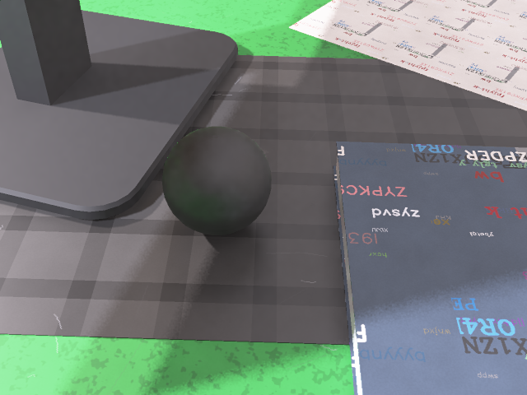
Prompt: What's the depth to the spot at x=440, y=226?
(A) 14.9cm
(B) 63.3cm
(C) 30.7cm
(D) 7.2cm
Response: C

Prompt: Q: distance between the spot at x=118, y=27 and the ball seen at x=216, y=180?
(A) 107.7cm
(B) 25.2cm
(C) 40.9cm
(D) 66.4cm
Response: B

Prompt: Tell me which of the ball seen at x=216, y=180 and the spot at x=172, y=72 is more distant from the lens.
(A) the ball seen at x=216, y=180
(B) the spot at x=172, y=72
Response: B

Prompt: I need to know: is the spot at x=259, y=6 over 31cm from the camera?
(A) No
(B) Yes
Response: B

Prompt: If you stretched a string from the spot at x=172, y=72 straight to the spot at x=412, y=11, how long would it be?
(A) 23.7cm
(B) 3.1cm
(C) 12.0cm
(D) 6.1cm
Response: A

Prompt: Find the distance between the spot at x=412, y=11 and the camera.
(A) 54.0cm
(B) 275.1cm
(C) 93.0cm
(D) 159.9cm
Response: A

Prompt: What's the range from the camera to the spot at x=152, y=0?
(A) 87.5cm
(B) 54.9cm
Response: B

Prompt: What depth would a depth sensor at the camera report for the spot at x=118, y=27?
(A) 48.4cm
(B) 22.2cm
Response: A

